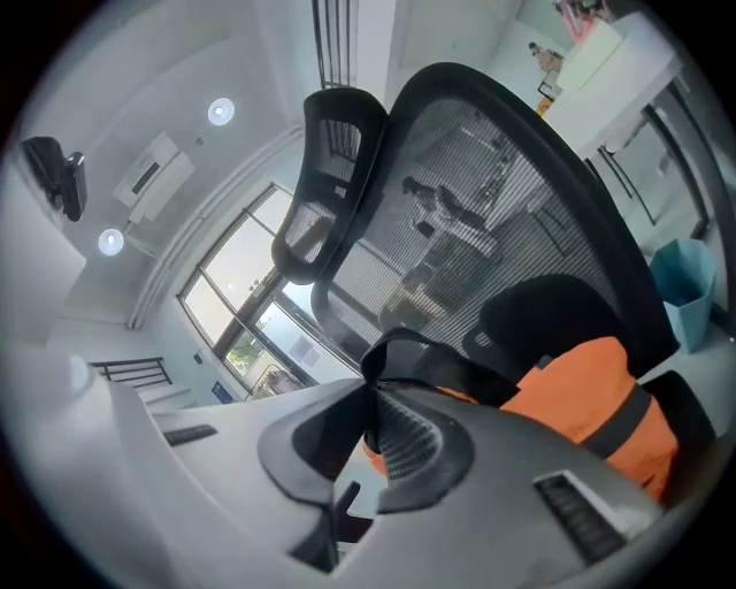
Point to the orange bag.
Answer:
[587, 408]

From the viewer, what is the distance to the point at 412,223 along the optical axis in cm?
21.6

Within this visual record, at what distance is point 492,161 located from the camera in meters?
0.134

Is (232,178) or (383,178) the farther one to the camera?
(232,178)

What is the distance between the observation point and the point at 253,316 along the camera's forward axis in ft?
9.318

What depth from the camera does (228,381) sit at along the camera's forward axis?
236.9cm

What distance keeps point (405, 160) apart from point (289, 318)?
3.149 m

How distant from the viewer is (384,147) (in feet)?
0.644

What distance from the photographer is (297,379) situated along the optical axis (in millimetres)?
2571

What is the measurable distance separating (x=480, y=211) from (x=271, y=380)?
9.683ft

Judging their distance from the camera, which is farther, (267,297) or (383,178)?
(267,297)

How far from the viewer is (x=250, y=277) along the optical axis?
2994mm

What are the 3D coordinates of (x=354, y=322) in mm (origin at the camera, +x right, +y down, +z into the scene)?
(-29, 61, 342)

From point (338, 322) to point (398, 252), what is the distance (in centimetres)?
21.1

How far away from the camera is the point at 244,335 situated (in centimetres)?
279.1

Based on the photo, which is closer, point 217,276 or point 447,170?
point 447,170

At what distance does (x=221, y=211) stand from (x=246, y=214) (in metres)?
0.564

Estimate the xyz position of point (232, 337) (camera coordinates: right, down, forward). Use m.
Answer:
(-2.590, 0.860, 2.744)
